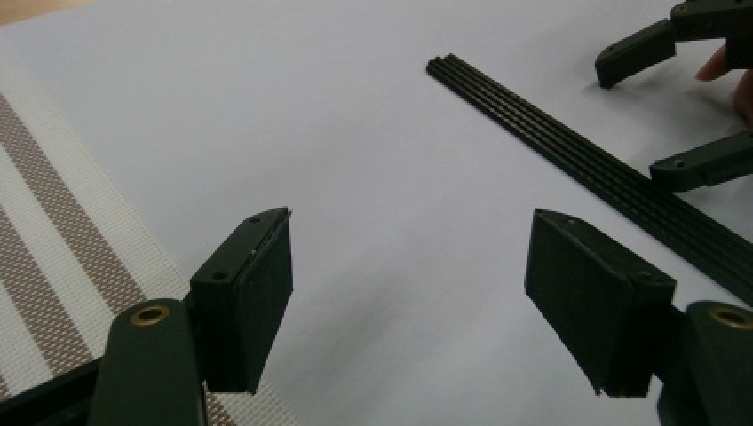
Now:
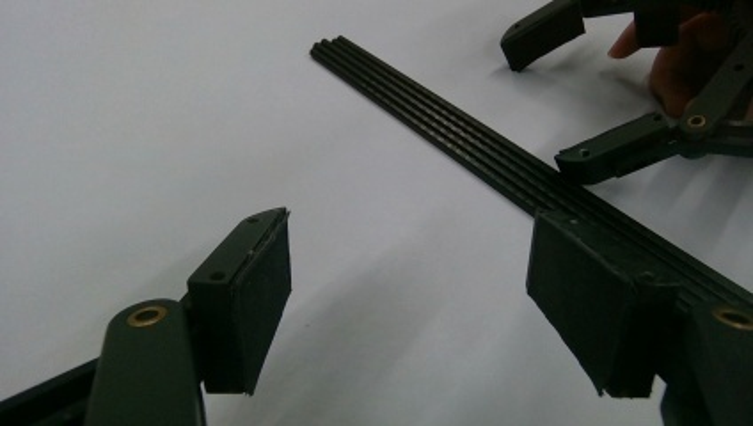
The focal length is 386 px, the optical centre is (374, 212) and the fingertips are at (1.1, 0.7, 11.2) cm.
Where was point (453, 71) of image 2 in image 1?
[549, 86]
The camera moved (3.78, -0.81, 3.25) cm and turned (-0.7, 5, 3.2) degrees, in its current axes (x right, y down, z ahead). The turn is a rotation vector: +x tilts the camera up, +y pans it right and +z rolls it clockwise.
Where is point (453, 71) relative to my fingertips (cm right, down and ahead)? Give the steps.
Same point in image 1: (549, 86)
Lens distortion: small
With the camera's turn undone = (549, 86) rotated by (0.7, -5, -3.2) degrees = (503, 77)
Parallax in x = 503 - 453 = 50 px
Pixels from centre = 503 - 374 = 129 px
Depth = (focal length × move right - pixels from centre × move ahead) / parallax = (386 × 3.78 - 129 × 3.25) / 50 = (1459.08 - 419.25) / 50 = 1039.83 / 50 = 20.8 cm
Right of the camera = (x - centre x) × depth / focal length = (453 - 374) × 20.8 / 386 = 4.3 cm
Down from the camera = (y - centre y) × depth / focal length = (71 - 212) × 20.8 / 386 = -7.6 cm
From the fingertips = (right, down, depth) - fingertips = (4.3, -7.6, 20.8) - (1.1, 0.7, 11.2) = (3.2, -8.3, 9.6) cm
Between the fingers? no
